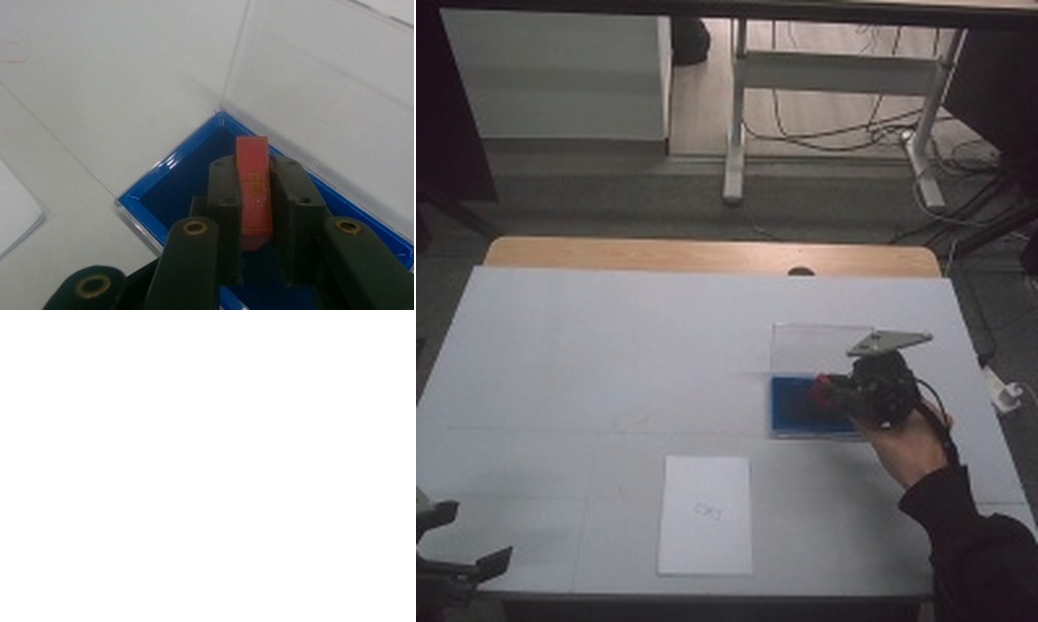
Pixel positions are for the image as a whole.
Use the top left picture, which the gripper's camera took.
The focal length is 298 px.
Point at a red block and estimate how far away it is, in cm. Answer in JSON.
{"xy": [252, 179], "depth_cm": 9.7}
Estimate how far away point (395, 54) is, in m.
0.23
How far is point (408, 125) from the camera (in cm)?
19.7
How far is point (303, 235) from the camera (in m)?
0.07
